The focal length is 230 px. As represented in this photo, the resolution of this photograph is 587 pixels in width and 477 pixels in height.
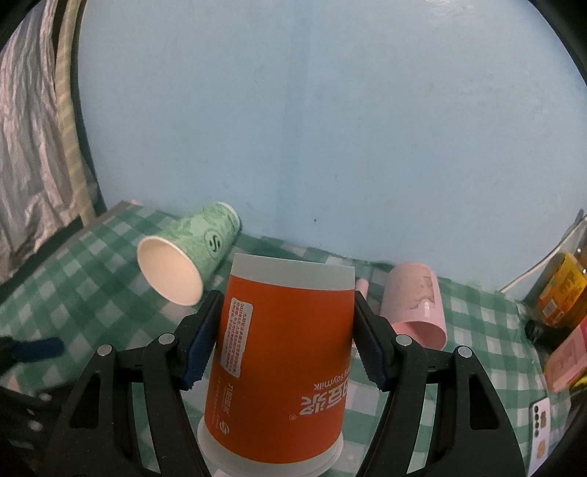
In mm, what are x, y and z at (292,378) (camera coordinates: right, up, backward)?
(3, -52, -73)

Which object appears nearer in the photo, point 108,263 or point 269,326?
point 269,326

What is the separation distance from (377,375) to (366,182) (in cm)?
23.9

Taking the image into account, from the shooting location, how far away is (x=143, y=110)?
0.933ft

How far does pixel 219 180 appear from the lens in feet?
1.056

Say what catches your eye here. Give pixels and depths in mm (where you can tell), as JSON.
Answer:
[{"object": "pink mug", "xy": [415, 305], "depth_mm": 175}, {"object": "phone", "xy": [541, 429]}, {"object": "green checked tablecloth", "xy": [477, 330]}, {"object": "orange paper cup", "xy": [283, 367], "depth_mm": 73}]

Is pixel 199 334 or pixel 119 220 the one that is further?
pixel 119 220

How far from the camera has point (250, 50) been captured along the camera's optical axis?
8.00 inches

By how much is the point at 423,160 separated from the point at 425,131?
37 mm

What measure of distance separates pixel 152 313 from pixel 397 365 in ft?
0.798

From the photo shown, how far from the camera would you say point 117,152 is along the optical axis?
351 millimetres

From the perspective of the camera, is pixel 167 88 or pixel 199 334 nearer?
pixel 199 334

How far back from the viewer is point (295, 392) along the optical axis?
71mm

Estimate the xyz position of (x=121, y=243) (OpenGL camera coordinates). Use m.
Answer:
(-0.264, -0.007, -0.297)

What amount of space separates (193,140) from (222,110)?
68mm

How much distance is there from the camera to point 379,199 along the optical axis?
268mm

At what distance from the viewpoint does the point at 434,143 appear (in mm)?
206

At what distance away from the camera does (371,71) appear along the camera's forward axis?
0.606 feet
